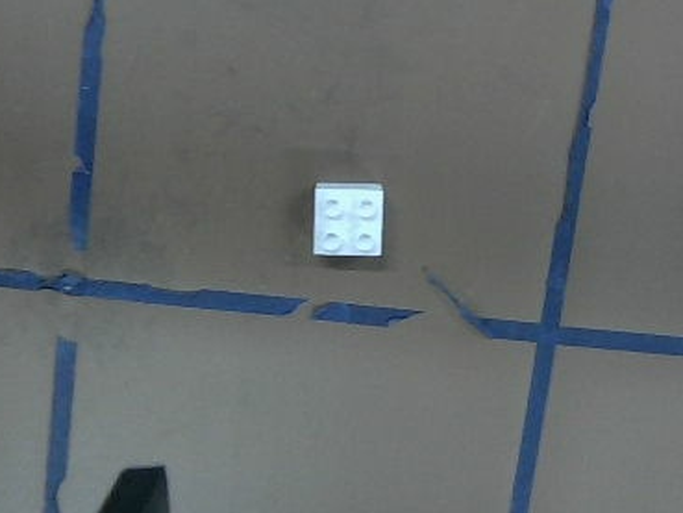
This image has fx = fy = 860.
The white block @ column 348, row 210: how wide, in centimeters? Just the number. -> 3.1
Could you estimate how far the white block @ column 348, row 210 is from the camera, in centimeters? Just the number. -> 39.7
